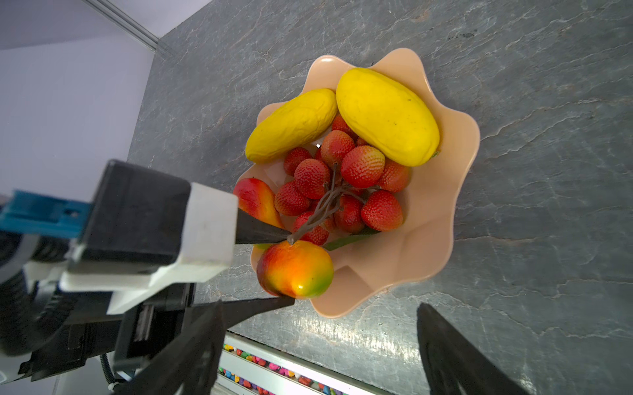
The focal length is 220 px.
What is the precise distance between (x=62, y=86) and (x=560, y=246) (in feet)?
3.370

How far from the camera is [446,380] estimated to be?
3.05 inches

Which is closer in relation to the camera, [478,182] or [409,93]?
[409,93]

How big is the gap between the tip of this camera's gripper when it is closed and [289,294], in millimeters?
75

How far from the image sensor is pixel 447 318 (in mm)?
204

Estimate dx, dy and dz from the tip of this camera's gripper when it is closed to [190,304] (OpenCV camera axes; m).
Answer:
(-0.084, 0.020, 0.052)

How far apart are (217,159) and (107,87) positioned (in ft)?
1.846

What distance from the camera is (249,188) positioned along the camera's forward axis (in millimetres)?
246

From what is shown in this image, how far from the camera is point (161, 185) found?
81 millimetres

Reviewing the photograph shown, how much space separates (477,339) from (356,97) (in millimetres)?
226

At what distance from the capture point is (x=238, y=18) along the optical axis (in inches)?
19.95

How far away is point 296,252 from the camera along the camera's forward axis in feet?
0.550

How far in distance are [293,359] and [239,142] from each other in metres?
0.328

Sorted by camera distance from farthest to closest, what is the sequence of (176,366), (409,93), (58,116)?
(58,116) → (409,93) → (176,366)

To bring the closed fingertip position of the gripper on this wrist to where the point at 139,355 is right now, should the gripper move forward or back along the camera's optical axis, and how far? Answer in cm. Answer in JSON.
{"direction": "forward", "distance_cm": 2.9}

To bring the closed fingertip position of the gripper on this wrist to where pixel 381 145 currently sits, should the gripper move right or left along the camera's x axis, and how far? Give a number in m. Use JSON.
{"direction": "right", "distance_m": 0.056}

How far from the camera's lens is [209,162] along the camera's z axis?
17.39 inches

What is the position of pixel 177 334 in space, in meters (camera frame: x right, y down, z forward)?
(-0.090, 0.086, 0.141)

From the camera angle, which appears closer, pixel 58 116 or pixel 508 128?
pixel 508 128

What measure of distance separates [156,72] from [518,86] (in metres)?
0.875

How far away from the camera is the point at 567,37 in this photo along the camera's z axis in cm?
20.5

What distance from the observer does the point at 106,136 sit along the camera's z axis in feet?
2.194

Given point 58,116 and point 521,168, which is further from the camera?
point 58,116

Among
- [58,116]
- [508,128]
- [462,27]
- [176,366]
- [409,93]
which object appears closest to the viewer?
[176,366]

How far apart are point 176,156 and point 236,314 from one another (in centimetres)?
48.3

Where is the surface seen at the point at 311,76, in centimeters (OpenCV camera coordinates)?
(-0.9, -12.9, 26.8)

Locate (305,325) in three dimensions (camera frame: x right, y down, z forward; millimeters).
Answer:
(-17, 154, 269)
